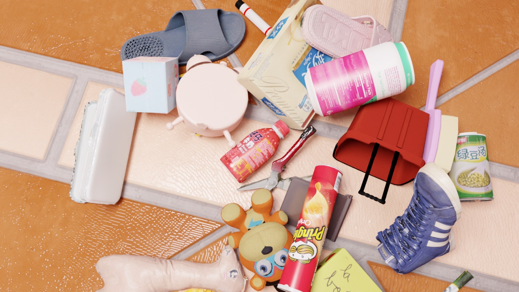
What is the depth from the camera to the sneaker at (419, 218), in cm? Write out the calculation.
Edges: (453, 182), (395, 271)
Actual span parallel to the image plane: about 17.0 cm
Span in the image = sqrt((453 - 395)^2 + (271 - 182)^2) = 106 px
Focal length: about 370 px
Depth = focal length * actual span / span in the image = 370 * 17.0 / 106 = 59.3 cm
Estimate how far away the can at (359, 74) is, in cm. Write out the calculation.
Edges: (308, 95), (411, 61)
Actual span parallel to the image plane: about 18.4 cm
Span in the image = sqrt((411 - 308)^2 + (95 - 61)^2) = 108 px
Depth = focal length * actual span / span in the image = 370 * 18.4 / 108 = 63.0 cm
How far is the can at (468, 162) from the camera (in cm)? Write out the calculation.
Edges: (464, 132), (473, 201)
Actual span parallel to the image plane: about 12.7 cm
Span in the image = sqrt((473 - 464)^2 + (201 - 132)^2) = 70 px
Depth = focal length * actual span / span in the image = 370 * 12.7 / 70 = 67.1 cm
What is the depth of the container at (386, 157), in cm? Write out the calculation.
Edges: (415, 107), (359, 194)
Actual span parallel to the image plane: about 18.2 cm
Span in the image = sqrt((415 - 359)^2 + (194 - 107)^2) = 103 px
Depth = focal length * actual span / span in the image = 370 * 18.2 / 103 = 65.4 cm
